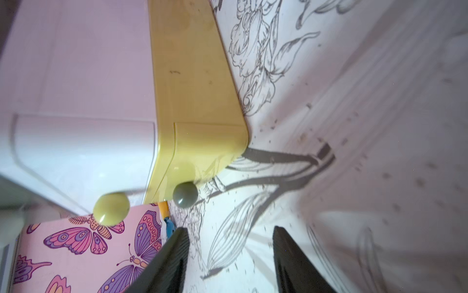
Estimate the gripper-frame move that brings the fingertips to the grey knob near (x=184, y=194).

Left: 0.051 m, down: 0.038 m, forward: 0.074 m

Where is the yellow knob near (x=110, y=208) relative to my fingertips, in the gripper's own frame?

Left: 0.111 m, down: 0.028 m, forward: 0.046 m

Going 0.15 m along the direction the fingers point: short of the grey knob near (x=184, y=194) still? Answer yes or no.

No

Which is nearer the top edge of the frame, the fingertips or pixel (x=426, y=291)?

The fingertips

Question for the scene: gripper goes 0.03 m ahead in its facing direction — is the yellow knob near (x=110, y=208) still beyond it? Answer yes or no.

Yes

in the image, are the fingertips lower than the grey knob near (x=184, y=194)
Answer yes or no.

Yes

